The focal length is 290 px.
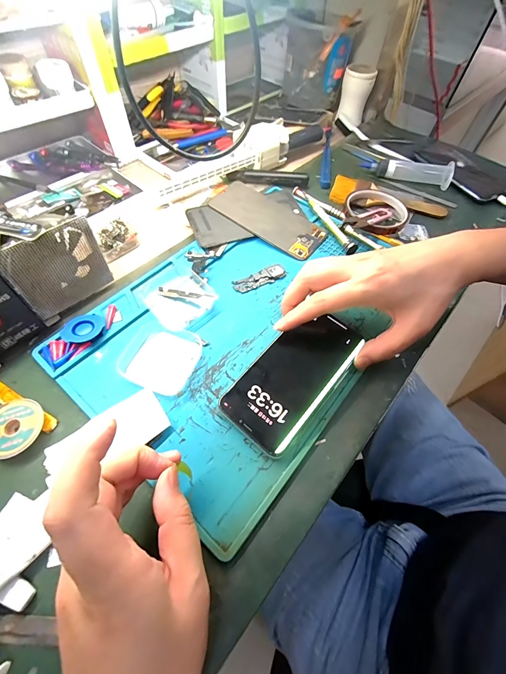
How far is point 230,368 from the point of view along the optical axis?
0.913 feet

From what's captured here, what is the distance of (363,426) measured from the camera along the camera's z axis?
0.834ft

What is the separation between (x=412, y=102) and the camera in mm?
962

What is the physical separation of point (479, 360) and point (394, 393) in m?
1.011

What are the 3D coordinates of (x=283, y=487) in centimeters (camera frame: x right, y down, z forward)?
(2.4, 11.6, 22.7)

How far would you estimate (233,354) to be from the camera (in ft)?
0.942

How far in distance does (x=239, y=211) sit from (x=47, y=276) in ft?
0.765

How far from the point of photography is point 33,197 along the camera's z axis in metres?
0.393

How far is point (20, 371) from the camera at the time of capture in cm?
26.8

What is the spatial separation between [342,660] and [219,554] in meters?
0.289

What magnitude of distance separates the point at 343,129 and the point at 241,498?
0.612 meters

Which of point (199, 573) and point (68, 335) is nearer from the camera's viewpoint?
point (199, 573)

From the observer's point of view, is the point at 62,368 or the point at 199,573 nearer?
the point at 199,573

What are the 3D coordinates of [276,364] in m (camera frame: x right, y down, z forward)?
(0.021, 0.025, 0.268)

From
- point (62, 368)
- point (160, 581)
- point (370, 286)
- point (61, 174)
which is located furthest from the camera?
point (61, 174)

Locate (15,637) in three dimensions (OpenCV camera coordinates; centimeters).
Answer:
(-14.3, 18.1, 17.7)

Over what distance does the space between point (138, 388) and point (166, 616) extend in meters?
0.163

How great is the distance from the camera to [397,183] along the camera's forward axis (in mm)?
457

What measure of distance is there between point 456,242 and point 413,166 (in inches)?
11.02

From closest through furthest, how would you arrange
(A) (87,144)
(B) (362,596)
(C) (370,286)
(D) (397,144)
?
(C) (370,286)
(B) (362,596)
(A) (87,144)
(D) (397,144)

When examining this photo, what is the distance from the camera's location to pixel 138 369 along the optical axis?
268 mm

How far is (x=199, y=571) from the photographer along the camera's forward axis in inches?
6.10

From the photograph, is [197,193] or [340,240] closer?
[340,240]
